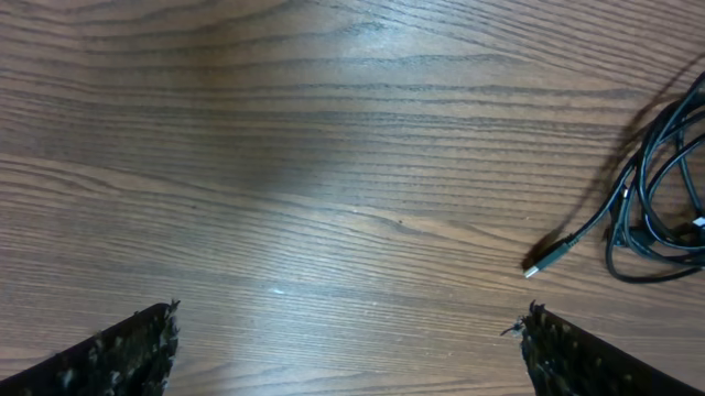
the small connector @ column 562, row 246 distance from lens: 287 mm
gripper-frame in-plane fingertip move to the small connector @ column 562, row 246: 169 mm right and 89 mm down
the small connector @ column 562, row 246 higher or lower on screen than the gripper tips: higher
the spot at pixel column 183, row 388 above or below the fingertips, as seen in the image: below
